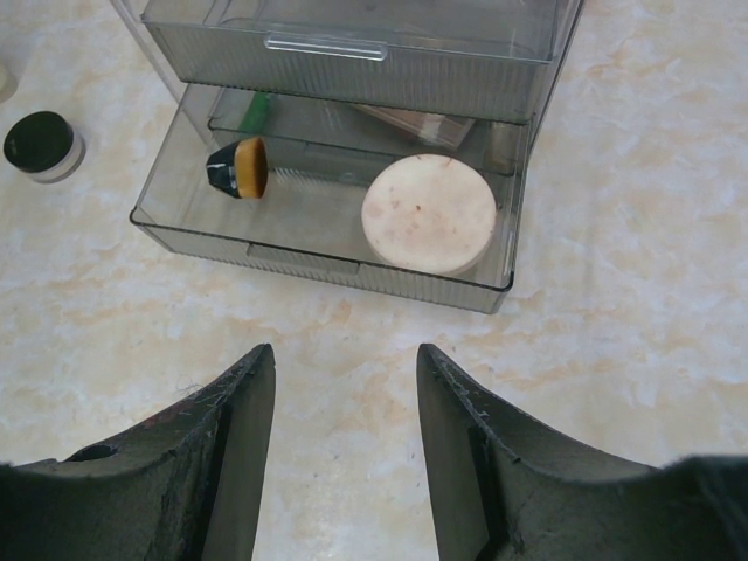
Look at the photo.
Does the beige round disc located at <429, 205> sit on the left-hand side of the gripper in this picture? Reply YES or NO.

NO

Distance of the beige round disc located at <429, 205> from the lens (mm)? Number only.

335

